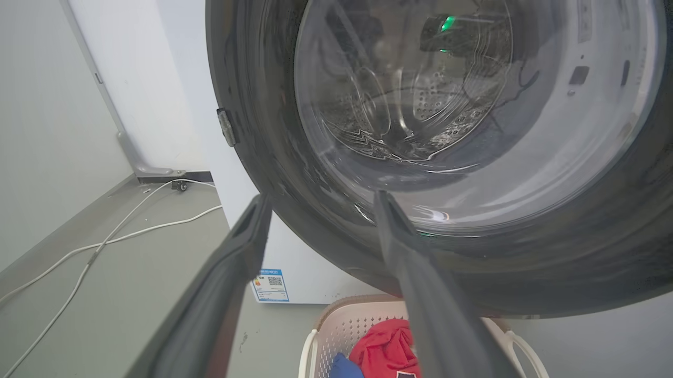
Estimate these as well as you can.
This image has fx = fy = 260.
The camera sees the basket at pixel <337, 326> at a depth of 44.0 centimeters.
The camera sees the spot at <295, 109> at a depth of 33.5 centimeters.
The camera sees the spot at <302, 307> at a depth of 58.6 centimeters.
The camera sees the spot at <110, 281> at a depth of 69.9 centimeters.
The camera sees the spot at <537, 360> at a depth of 31.7 centimeters.
The camera sees the spot at <161, 84> at a depth of 91.8 centimeters.
